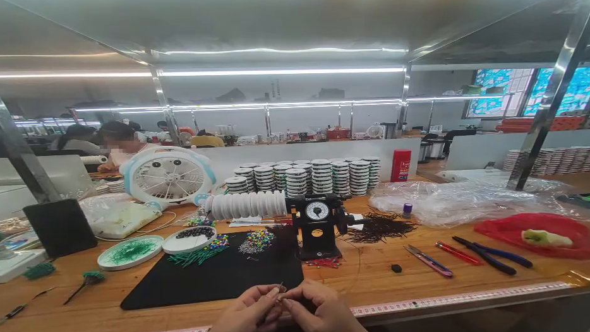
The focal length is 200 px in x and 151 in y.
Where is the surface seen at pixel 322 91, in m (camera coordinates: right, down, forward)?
(0.415, -1.442, 2.903)

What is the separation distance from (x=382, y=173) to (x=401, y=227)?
386 millimetres

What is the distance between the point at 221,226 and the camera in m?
0.578

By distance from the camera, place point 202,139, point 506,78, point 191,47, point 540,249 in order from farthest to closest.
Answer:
point 506,78 → point 202,139 → point 191,47 → point 540,249

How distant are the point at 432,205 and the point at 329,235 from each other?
1.040 feet

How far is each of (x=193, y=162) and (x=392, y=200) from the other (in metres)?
0.693

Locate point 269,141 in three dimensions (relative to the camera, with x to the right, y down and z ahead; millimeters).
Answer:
(-373, -486, 3060)

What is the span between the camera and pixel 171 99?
3.373m

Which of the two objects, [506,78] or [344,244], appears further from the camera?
[506,78]

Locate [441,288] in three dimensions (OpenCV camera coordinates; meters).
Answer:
(0.249, 0.277, 0.321)

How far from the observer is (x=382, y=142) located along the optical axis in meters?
0.898

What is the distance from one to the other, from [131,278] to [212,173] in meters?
0.443

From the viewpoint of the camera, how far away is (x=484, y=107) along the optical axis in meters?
4.542

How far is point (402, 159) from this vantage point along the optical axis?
814mm

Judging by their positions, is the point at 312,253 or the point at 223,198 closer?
the point at 312,253

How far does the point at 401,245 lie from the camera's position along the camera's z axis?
1.445 ft

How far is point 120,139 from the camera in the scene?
4.571 feet

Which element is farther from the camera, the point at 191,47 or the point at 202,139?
the point at 202,139

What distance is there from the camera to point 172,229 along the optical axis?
0.576 m

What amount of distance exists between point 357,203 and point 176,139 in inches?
39.42

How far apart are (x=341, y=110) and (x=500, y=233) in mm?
3468

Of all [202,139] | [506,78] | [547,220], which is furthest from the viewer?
[506,78]

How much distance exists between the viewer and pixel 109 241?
0.531 m
